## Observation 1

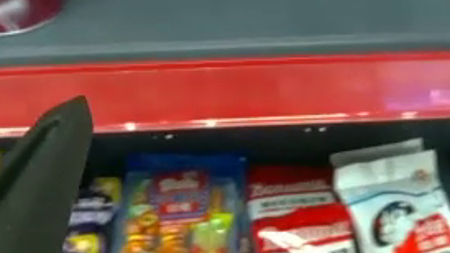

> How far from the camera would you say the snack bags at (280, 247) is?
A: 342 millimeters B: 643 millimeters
B
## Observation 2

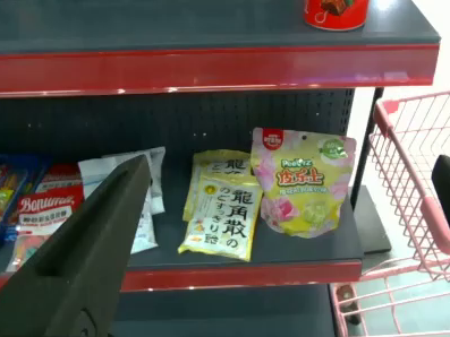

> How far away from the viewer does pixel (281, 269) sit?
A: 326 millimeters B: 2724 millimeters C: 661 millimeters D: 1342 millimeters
C
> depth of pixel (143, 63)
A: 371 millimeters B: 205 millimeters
A
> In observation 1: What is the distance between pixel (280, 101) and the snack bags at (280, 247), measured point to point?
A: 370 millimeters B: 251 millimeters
A
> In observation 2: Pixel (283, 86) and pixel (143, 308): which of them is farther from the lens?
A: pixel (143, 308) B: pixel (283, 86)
A
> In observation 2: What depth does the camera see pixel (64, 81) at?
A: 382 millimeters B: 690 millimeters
A
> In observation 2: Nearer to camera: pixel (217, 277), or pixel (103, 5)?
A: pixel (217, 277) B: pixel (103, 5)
B
